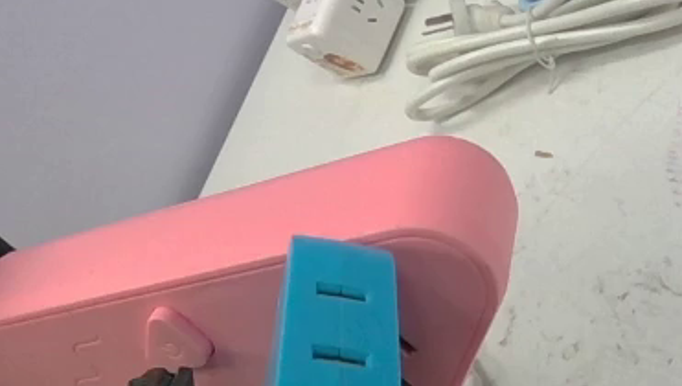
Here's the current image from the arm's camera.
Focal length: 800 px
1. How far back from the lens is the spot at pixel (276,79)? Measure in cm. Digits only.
72.0
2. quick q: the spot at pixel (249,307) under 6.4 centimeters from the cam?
No
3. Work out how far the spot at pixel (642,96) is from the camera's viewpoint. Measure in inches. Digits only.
15.3
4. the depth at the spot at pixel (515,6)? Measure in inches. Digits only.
19.4
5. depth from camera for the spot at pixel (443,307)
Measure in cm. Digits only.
13.8
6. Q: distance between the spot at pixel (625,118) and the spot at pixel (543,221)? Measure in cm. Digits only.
6.1
